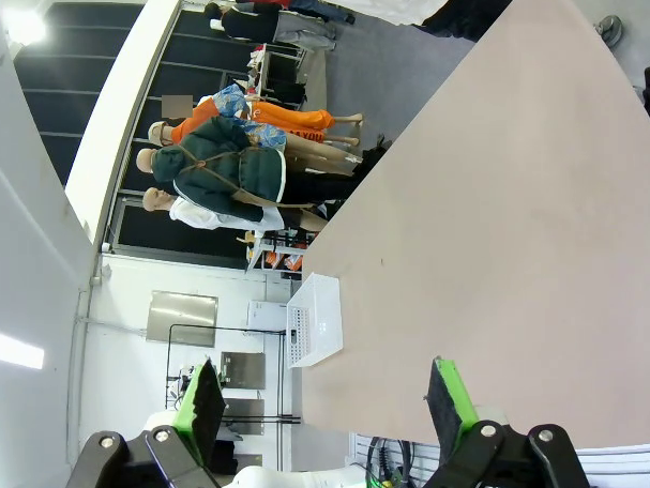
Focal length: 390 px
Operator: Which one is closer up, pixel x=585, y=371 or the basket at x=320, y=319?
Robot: pixel x=585, y=371
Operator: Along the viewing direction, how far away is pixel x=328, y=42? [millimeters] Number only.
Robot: 4186
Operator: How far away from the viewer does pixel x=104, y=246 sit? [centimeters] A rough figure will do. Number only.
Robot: 396
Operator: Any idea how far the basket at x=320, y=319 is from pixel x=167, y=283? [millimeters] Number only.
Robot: 3648
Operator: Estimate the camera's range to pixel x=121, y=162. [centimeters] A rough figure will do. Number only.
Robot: 427
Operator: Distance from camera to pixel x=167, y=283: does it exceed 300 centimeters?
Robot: Yes.
